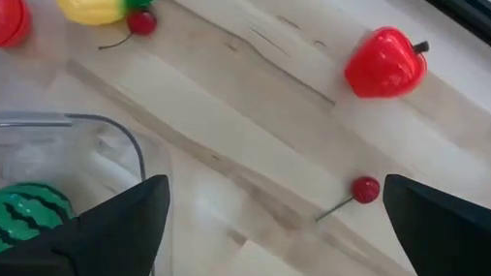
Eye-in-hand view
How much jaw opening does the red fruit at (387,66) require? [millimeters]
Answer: About 55mm, judging by the image.
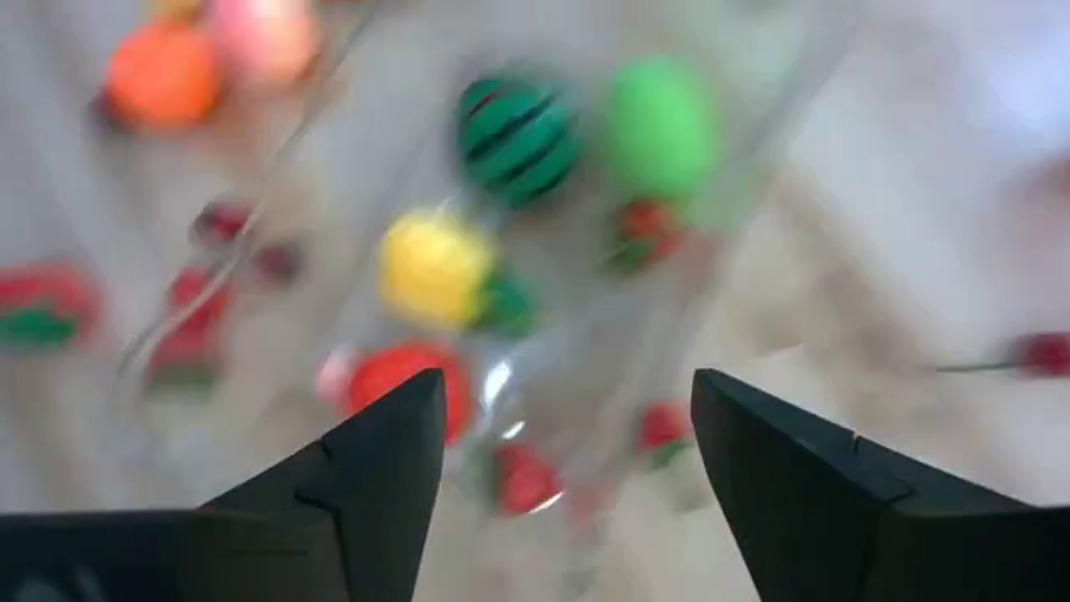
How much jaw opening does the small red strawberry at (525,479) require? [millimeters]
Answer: About 30mm, judging by the image.
